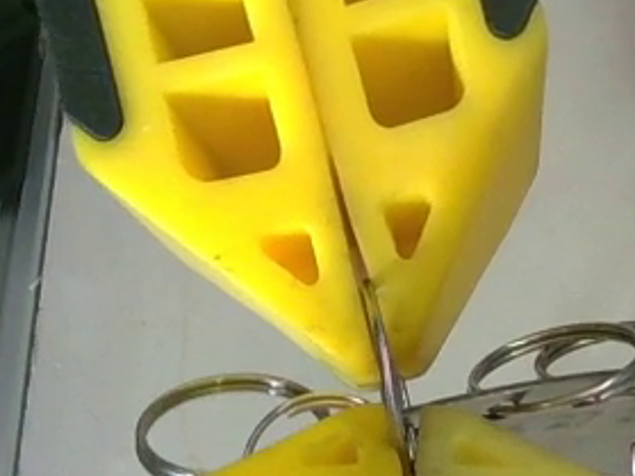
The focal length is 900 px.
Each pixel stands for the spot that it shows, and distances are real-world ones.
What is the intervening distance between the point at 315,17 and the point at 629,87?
0.29 meters

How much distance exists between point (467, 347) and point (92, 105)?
0.23 m

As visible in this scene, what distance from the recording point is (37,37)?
41.3cm

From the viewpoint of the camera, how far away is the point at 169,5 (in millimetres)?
94

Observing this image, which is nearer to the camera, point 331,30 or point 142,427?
point 331,30

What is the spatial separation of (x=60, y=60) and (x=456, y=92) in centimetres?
4.2

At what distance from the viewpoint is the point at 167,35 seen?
9.7cm

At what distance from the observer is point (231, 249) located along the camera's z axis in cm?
9.2

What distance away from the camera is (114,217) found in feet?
1.18

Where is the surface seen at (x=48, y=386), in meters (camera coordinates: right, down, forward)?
(-0.091, 0.050, 0.322)

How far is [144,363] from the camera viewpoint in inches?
12.61

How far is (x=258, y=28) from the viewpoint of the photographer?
9.1 cm

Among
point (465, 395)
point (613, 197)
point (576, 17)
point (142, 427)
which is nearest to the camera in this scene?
point (465, 395)

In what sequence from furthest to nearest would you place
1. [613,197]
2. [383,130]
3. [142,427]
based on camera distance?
[613,197], [142,427], [383,130]

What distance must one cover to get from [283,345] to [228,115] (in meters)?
0.23

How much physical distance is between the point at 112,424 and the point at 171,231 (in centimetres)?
23.1

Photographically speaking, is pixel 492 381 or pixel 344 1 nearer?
pixel 344 1

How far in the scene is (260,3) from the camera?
0.09 metres

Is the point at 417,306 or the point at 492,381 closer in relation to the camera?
the point at 417,306

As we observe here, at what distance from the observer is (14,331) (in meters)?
0.34

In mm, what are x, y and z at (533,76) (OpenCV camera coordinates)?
(22, -17, 90)

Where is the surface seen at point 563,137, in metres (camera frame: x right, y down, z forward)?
(0.097, -0.039, 0.345)
